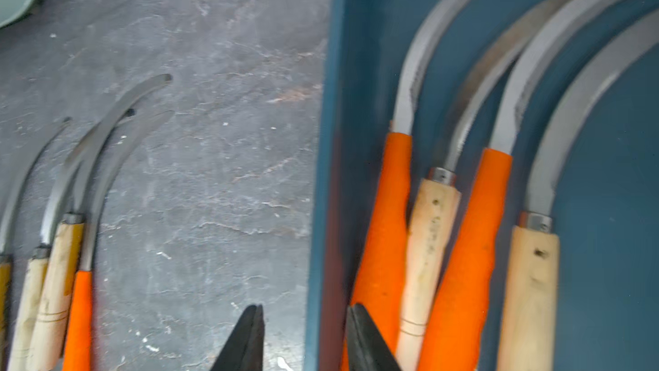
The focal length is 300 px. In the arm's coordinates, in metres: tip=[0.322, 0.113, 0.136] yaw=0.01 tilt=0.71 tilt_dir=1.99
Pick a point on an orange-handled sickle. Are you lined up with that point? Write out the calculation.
Orange-handled sickle: pixel (449, 350)
Spot straight below the gripper: (357, 267)
Error right in the picture ≈ 0.048 m
Error up in the picture ≈ -0.039 m
Picture right, in the arm's axes = (cos(yaw), sin(yaw)) = (cos(0.01), sin(0.01)) = (1.000, 0.010)
Picture up, in the arm's axes = (-sin(yaw), cos(yaw)) = (-0.010, 1.000)
Move = error right × picture right + error up × picture up = 0.048 × (1.000, 0.010) + (-0.039) × (-0.010, 1.000) = (0.048, -0.039) m
Target = tip + move = (0.322, 0.113) + (0.048, -0.039) = (0.370, 0.074) m
Distance to move = √(0.048² + (-0.039)²) = 0.062 m
Lined up (within 0.02 m)? 0.062 ≥ 0.02, so no
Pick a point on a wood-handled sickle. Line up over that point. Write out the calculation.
Wood-handled sickle: pixel (525, 362)
Spot straight below the gripper: (357, 267)
Error right in the picture ≈ 0.082 m
Error up in the picture ≈ -0.038 m
Picture right, in the arm's axes = (cos(yaw), sin(yaw)) = (cos(0.01), sin(0.01)) = (1.000, 0.010)
Picture up, in the arm's axes = (-sin(yaw), cos(yaw)) = (-0.010, 1.000)
Move = error right × picture right + error up × picture up = 0.082 × (1.000, 0.010) + (-0.038) × (-0.010, 1.000) = (0.082, -0.037) m
Target = tip + move = (0.322, 0.113) + (0.082, -0.037) = (0.404, 0.076) m
Distance to move = √(0.082² + (-0.037)²) = 0.090 m
Lined up already (within 0.02 m)? 0.090 ≥ 0.02, so no
